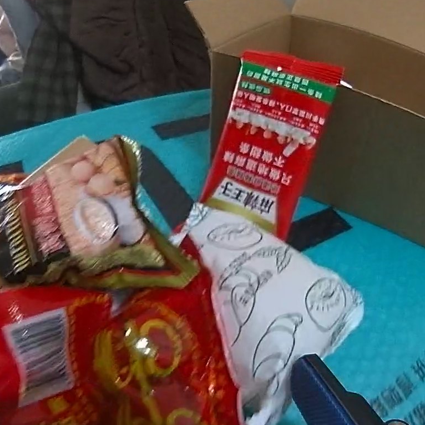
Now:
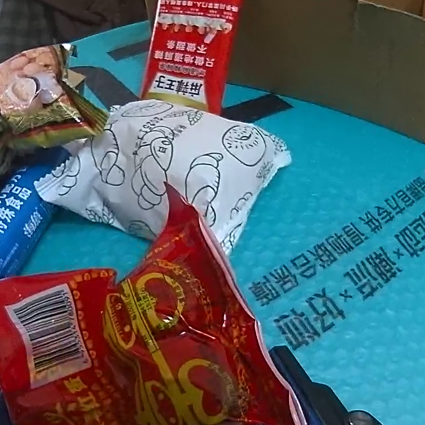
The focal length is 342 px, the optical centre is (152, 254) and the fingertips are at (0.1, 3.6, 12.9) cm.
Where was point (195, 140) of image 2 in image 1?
[278, 294]
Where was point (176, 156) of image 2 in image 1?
[255, 312]
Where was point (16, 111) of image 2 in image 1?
[91, 252]
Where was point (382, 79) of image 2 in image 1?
out of view
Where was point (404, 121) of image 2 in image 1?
out of view
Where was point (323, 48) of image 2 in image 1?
[395, 171]
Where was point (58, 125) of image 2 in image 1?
[137, 269]
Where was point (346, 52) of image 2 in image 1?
[416, 179]
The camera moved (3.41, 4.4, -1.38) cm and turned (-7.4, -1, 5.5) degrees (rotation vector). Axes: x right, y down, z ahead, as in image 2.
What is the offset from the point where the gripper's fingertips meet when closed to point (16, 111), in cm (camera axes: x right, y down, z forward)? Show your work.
Same point in image 1: (91, 252)
Lens distortion: too large to triangulate
Depth by eye ≈ 12.0 cm
Right of the camera ≈ -5.4 cm
Down from the camera ≈ -5.7 cm
From the fingertips = (right, down, depth) − fingertips = (-5.4, -5.7, 12.0) − (0.1, 3.6, 12.9) = (-5.5, -9.3, -0.9) cm
Between the fingers? no
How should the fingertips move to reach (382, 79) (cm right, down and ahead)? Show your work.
Same point in image 1: out of view, so can't triangulate
Depth by eye ≈ 15.3 cm
Right of the camera ≈ 14.0 cm
Down from the camera ≈ -10.6 cm
From the fingertips = (right, down, depth) − fingertips = (14.0, -10.6, 15.3) − (0.1, 3.6, 12.9) = (13.9, -14.2, 2.4) cm
Between the fingers? no
